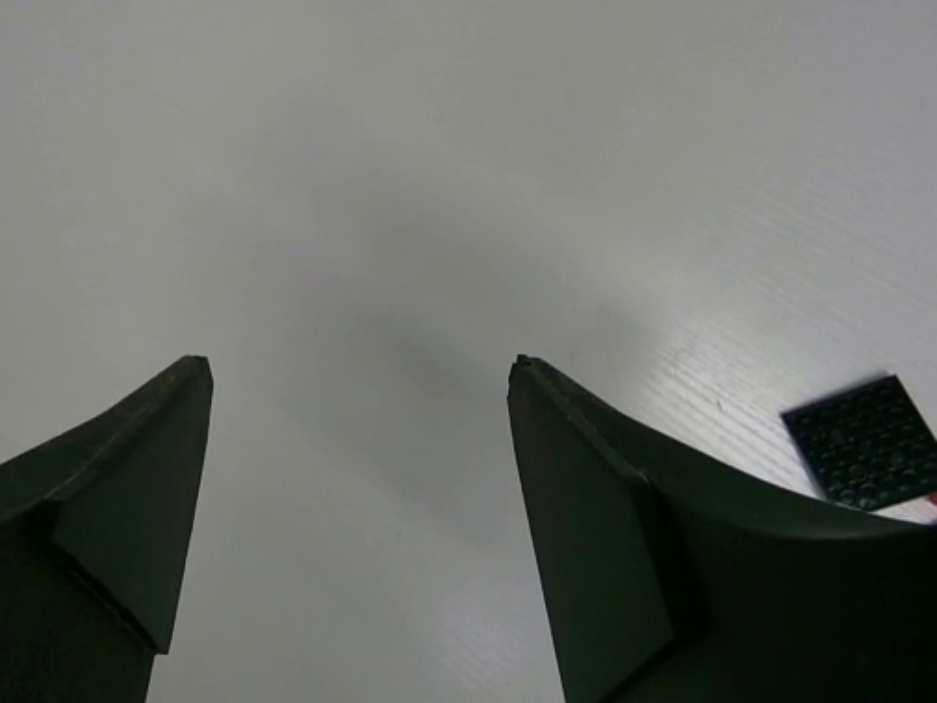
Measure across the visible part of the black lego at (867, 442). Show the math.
Physical span ≈ 4.9 cm
Edges: (846, 389), (892, 504)
Span in pixels = √((892 − 846)² + (504 − 389)²) = 124 px
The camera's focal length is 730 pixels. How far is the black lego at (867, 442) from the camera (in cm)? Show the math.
Depth = focal length × physical span / span in pixels = 730 × 4.9 / 124 = 28.8 cm
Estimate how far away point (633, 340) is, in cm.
34.5
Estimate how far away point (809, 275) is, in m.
0.325
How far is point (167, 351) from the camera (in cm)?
42.1
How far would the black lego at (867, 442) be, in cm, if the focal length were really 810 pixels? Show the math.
Depth = focal length × physical span / span in pixels = 810 × 4.9 / 124 = 32.0 cm
